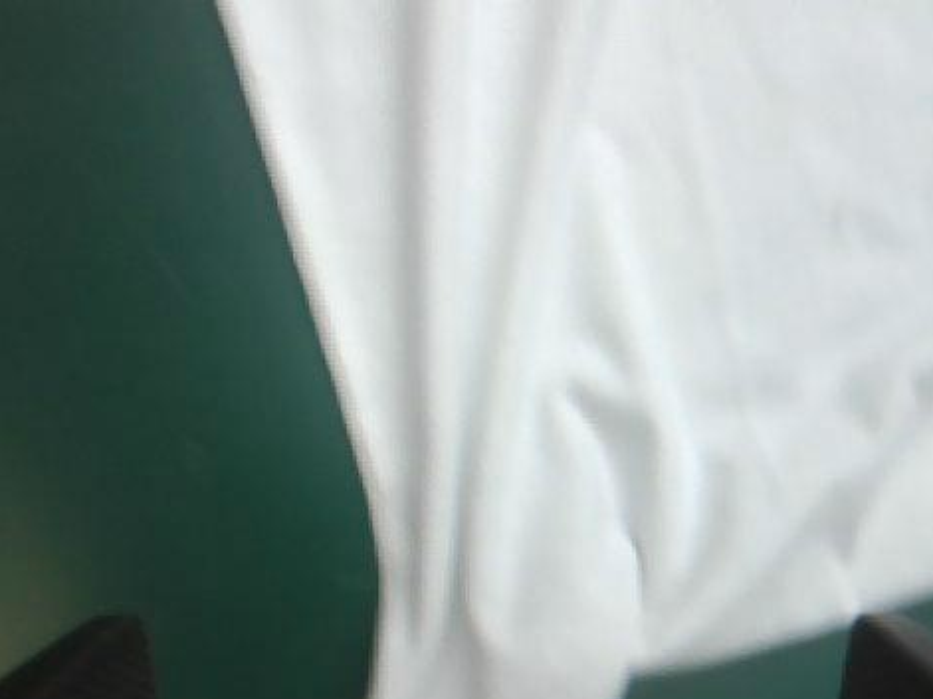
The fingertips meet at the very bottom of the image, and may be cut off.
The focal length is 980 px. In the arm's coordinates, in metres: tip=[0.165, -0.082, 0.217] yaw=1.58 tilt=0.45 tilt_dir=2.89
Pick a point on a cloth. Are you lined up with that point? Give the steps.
Cloth: at (725, 307)
Spot straight below the gripper: (439, 584)
Offset right in the image: about 0.081 m
Offset up in the image: about 0.072 m
Image right, in the arm's axes = (cos(yaw), sin(yaw)) = (cos(1.58), sin(1.58)) = (-0.009, 1.000)
Image up, in the arm's axes = (-sin(yaw), cos(yaw)) = (-1.000, -0.009)
Move = offset right * image right + offset up * image up = 0.081 * (-0.009, 1.000) + 0.072 * (-1.000, -0.009) = (-0.073, 0.080) m
Target = tip + move = (0.165, -0.082) + (-0.073, 0.080) = (0.092, -0.002) m
Length of the move = sqrt((-0.073)^2 + 0.080^2) = 0.108 m
Lined up (within 0.02 m)? 0.108 >= 0.02, so no
